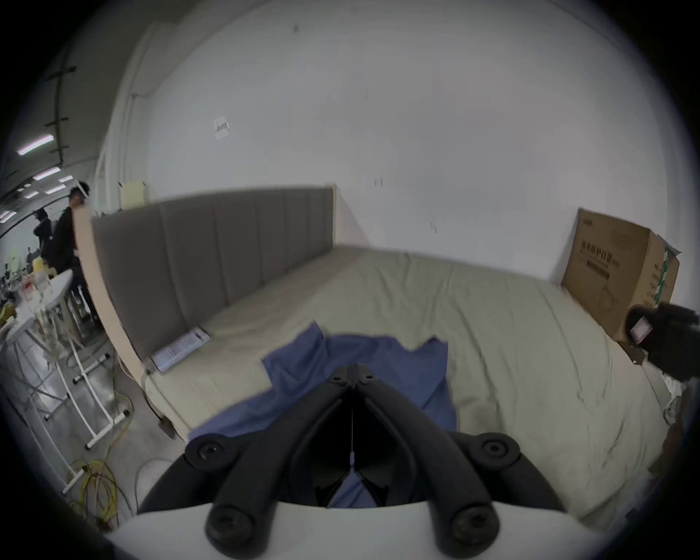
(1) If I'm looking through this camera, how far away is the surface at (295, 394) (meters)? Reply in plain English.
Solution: Looking through the camera, the surface at (295, 394) is about 0.309 meters away.
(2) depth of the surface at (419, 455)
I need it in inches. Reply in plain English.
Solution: From the lens, the surface at (419, 455) is about 1.7 inches away.
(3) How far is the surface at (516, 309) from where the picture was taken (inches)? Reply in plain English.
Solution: The depth of the surface at (516, 309) is 23.0 inches.
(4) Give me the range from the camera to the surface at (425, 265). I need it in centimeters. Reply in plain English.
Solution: Seen from the camera, the surface at (425, 265) lies at a depth of 96.2 centimeters.
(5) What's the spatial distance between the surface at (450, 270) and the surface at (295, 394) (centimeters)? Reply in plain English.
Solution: From the surface at (450, 270) to the surface at (295, 394) it is 86.0 centimeters.
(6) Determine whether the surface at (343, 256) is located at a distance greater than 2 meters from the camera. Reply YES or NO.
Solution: NO
